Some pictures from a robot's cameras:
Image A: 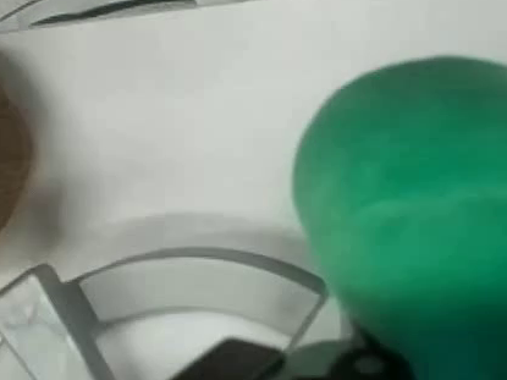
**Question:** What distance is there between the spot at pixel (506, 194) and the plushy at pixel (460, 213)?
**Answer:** approx. 0.7 cm

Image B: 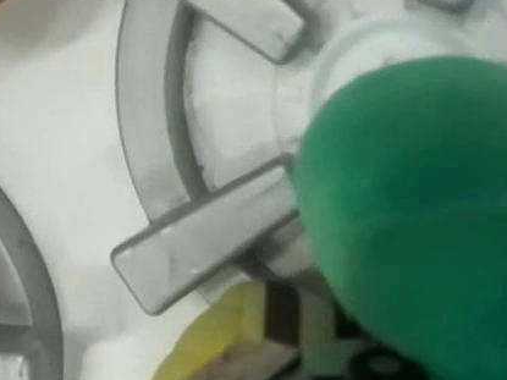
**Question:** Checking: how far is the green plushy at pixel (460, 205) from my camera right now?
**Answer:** approx. 13.4 cm

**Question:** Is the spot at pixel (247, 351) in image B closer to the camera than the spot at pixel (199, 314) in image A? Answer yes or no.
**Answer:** yes

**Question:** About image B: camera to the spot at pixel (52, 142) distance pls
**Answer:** approx. 23.5 cm

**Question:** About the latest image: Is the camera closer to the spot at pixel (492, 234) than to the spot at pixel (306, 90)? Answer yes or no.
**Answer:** yes

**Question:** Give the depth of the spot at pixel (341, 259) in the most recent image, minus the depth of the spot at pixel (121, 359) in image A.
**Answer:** -9.3 cm

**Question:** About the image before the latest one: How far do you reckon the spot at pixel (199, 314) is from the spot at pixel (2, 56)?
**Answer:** approx. 9.0 cm

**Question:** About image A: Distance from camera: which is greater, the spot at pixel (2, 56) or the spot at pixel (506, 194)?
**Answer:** the spot at pixel (2, 56)

